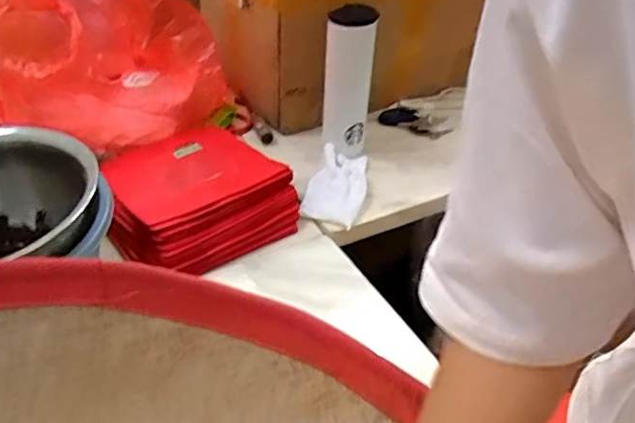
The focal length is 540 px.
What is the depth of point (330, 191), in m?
0.802
